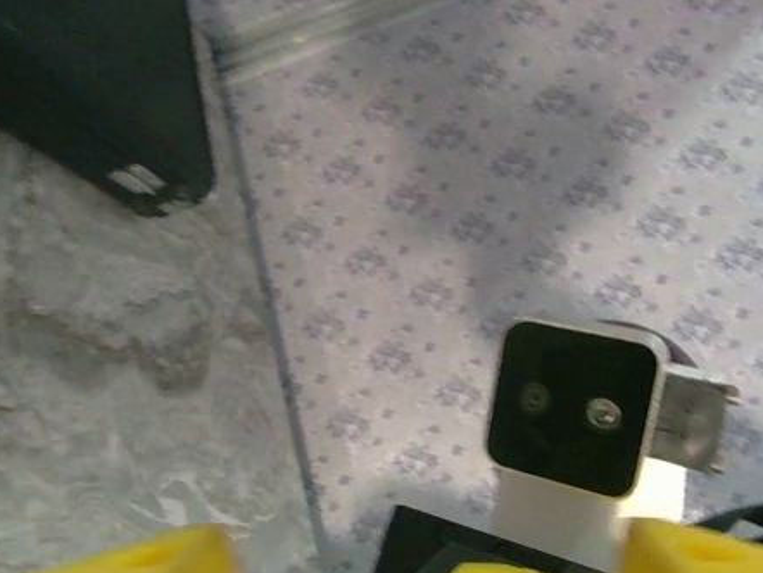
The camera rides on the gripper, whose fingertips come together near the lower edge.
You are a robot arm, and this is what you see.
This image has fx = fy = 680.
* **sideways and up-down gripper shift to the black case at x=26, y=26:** 0.188m left, 0.048m up
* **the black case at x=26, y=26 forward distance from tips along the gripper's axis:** 0.280m
